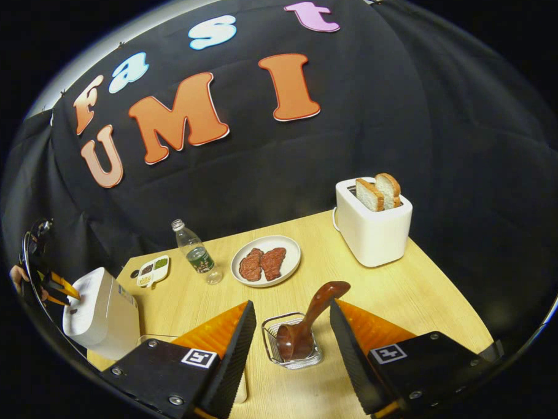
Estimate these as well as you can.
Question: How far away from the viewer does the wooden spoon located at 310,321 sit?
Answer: around 20.2 cm

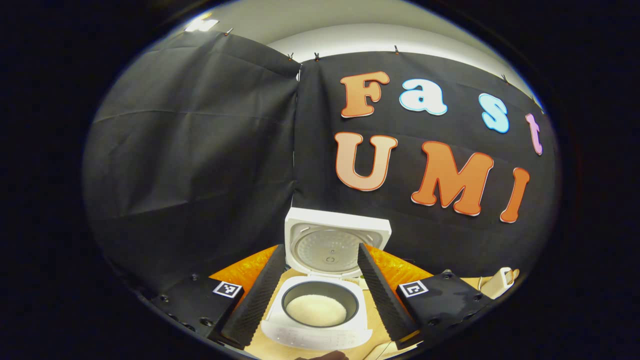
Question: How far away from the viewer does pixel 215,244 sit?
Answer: around 58.9 cm

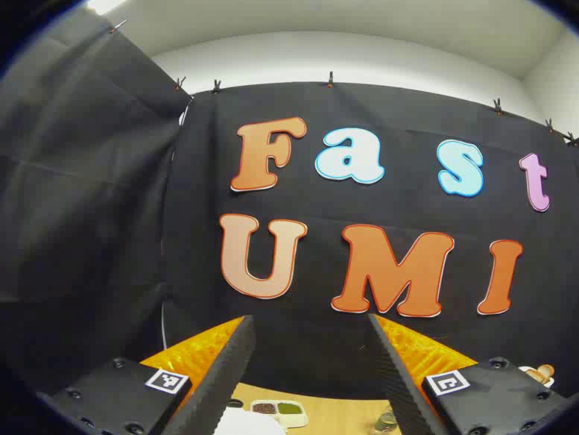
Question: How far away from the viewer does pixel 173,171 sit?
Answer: around 97.1 cm

